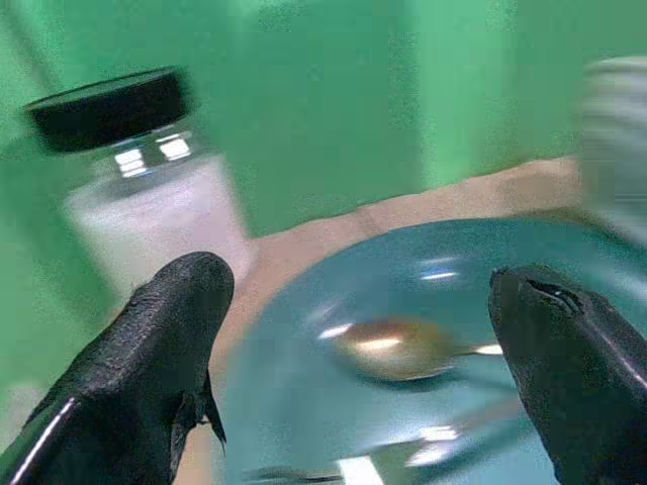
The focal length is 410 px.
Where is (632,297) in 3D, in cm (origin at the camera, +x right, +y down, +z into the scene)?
(15.5, 2.8, 20.8)

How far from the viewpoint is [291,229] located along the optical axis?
386 millimetres

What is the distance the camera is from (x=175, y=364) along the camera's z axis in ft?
0.236

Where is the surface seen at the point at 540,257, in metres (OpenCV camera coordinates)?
(0.127, 0.009, 0.244)

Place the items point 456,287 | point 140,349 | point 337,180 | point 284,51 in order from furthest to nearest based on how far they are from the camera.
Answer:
1. point 337,180
2. point 284,51
3. point 456,287
4. point 140,349

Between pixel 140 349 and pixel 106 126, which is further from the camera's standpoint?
pixel 106 126

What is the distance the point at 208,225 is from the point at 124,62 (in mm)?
145

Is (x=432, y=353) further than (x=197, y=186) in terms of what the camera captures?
No

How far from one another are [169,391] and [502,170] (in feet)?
1.300

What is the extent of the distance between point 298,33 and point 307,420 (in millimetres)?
273

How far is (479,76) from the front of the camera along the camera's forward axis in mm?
355

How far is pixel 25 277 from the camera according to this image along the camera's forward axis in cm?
24.8

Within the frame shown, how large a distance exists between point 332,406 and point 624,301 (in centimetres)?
15.7

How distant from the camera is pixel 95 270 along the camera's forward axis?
0.305 meters

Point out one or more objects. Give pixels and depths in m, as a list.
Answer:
- spoon (399, 349): 0.211 m

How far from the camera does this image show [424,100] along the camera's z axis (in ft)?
1.170

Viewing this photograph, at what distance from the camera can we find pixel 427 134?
37.1cm

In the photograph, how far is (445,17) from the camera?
328 mm
